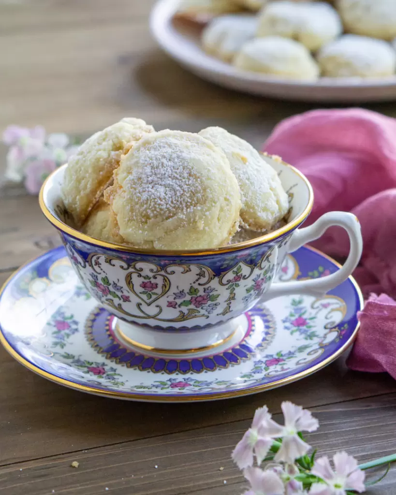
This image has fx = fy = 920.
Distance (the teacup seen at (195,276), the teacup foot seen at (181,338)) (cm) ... 4.0
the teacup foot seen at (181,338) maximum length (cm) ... 5.0
